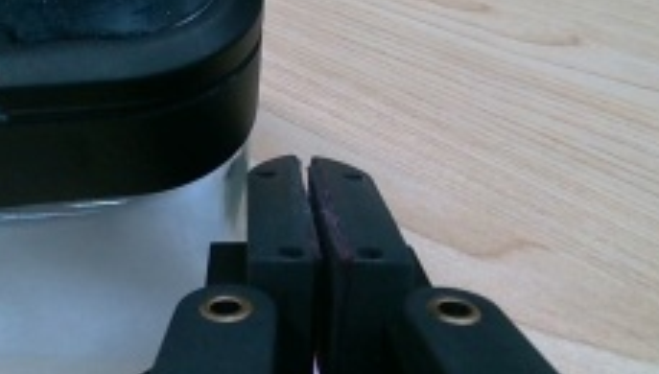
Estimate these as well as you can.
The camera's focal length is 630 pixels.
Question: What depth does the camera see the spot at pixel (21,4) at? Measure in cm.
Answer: approximately 6.8 cm

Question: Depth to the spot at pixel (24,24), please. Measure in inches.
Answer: approximately 2.6 in

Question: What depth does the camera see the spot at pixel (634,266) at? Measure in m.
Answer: approximately 0.165 m

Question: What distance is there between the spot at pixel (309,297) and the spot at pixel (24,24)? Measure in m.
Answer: approximately 0.046 m

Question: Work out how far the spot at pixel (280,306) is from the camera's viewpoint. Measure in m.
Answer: approximately 0.078 m

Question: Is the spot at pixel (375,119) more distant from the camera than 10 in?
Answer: no

